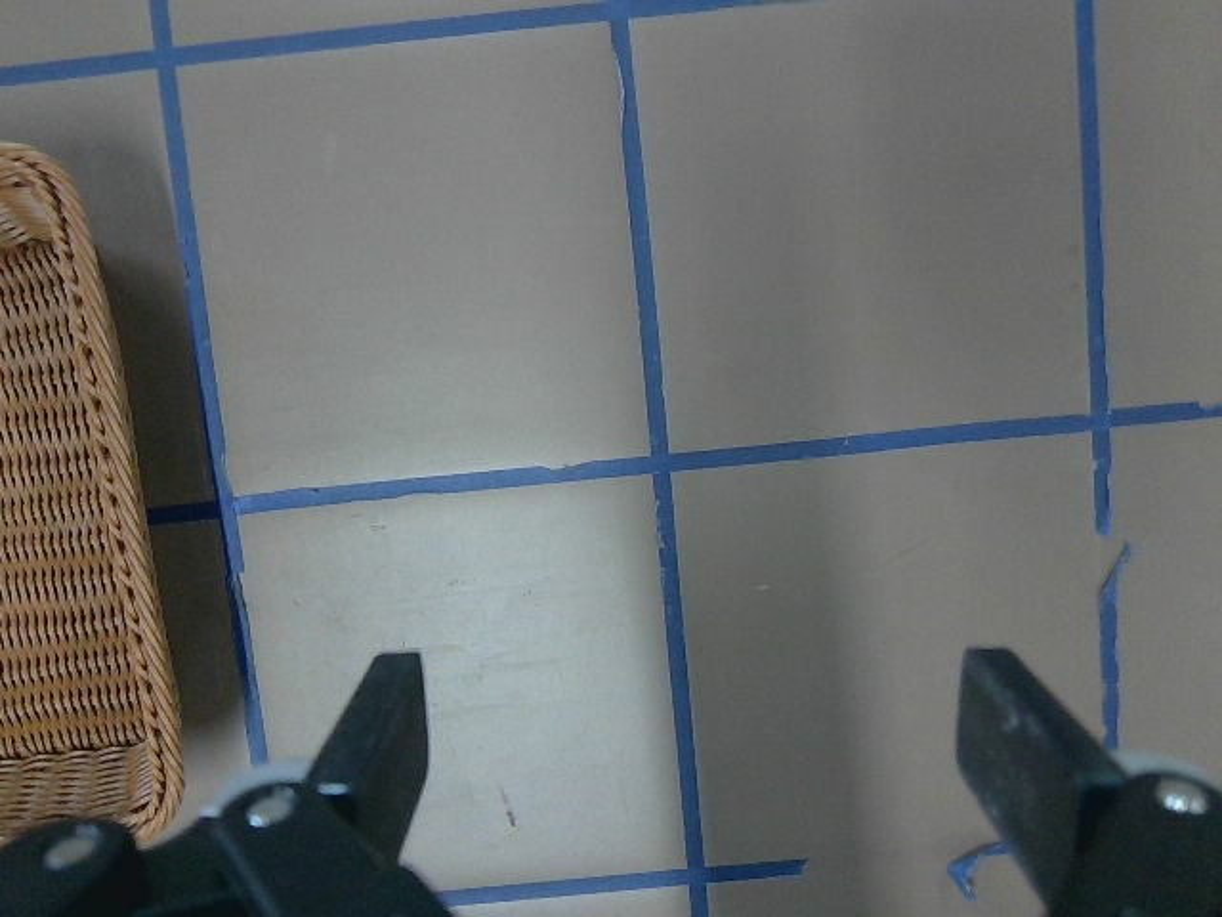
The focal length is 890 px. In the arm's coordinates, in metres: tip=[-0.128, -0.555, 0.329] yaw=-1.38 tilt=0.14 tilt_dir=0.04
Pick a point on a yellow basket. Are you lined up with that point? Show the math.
Yellow basket: at (90, 734)
Going straight down, the gripper lands at: (650, 484)
Offset right in the image ≈ -0.299 m
Offset up in the image ≈ -0.127 m
Image right, in the arm's axes = (cos(yaw), sin(yaw)) = (cos(-1.38), sin(-1.38)) = (0.190, -0.982)
Image up, in the arm's axes = (-sin(yaw), cos(yaw)) = (0.982, 0.190)
Move = offset right · image right + offset up · image up = -0.299 · (0.190, -0.982) + (-0.127) · (0.982, 0.190) = (-0.182, 0.269) m
Target = tip + move = (-0.128, -0.555) + (-0.182, 0.269) = (-0.310, -0.286) m
Distance to move = √((-0.182)² + 0.269²) = 0.325 m
Lined up (within 0.02 m)? 0.325 ≥ 0.02, so no
